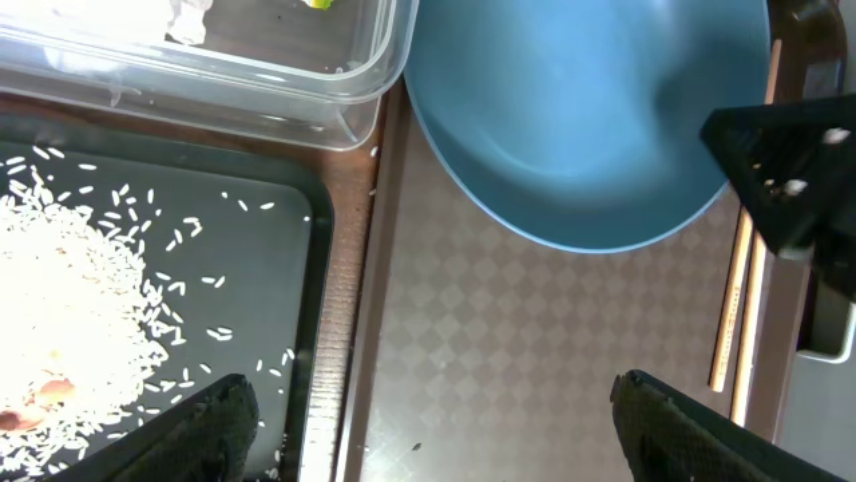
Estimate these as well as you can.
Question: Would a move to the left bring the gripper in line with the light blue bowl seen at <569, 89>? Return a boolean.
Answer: false

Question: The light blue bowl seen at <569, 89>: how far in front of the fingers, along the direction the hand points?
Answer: 0.202 metres

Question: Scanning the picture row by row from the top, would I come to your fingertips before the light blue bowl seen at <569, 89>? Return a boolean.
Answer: false

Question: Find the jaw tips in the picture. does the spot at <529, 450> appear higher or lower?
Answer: lower

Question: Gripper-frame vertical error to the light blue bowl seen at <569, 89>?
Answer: up by 0.040 metres

